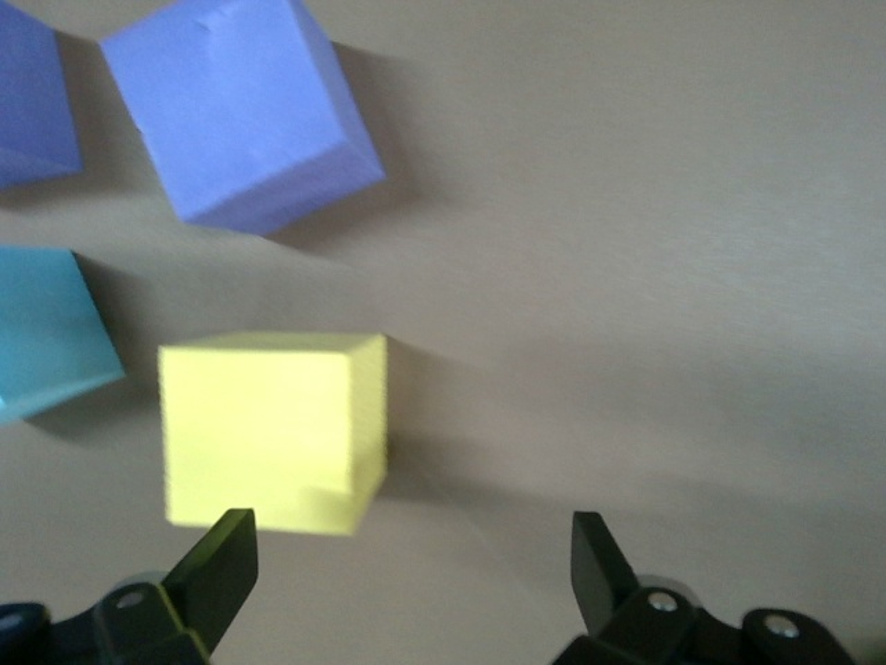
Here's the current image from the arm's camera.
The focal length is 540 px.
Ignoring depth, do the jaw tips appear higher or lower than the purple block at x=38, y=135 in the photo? lower
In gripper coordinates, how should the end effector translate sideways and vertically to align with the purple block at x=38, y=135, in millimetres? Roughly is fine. left 151, then up 138
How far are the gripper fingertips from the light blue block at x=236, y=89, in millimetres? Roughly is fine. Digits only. 147
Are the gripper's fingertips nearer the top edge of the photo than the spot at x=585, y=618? yes
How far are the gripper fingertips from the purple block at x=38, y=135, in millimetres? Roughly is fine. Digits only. 212
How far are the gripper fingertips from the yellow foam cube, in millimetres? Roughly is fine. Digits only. 57
